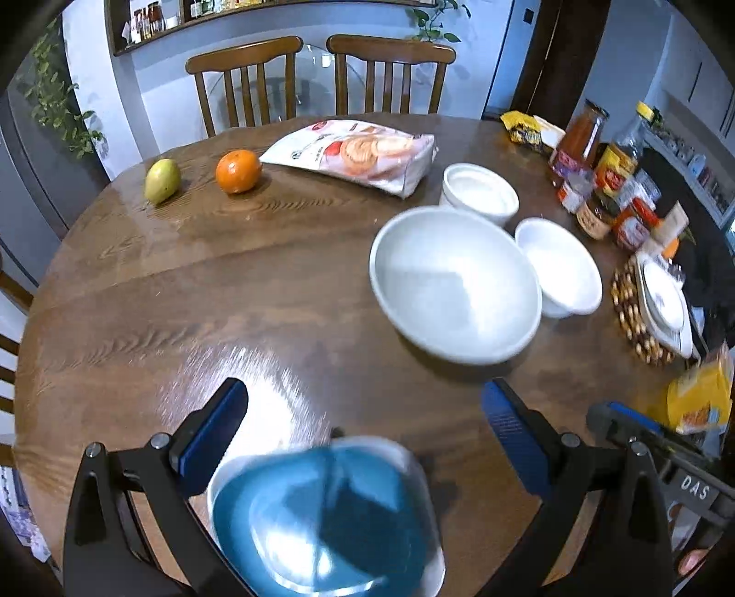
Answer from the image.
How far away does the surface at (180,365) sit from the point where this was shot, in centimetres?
Estimated at 20.4 cm.
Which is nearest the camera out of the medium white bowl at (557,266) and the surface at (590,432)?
The nearer one is the surface at (590,432).
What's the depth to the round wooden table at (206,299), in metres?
Its depth is about 0.241 m.
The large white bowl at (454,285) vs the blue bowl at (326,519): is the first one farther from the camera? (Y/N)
Y
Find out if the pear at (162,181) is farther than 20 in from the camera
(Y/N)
N
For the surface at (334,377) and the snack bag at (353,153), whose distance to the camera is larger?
the snack bag at (353,153)
